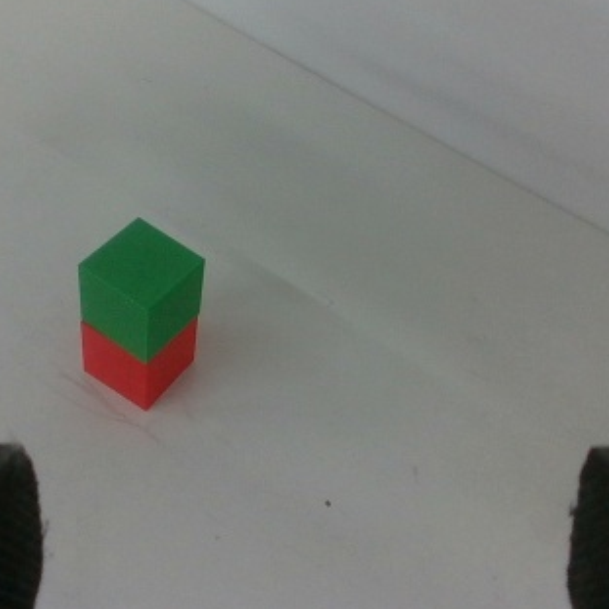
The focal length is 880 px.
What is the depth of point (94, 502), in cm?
49.8
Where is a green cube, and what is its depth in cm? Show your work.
Pixel: (140, 277)
Endpoints: (106, 336), (173, 240)
Size in pixels = √((173 - 106)² + (336 - 240)²) = 117 px
Real size ≈ 6.7 cm
Depth = focal length · real size / size in pixels = 880 · 6.7 / 117 = 50.4 cm
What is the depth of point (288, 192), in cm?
66.5
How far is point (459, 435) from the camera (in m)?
0.563
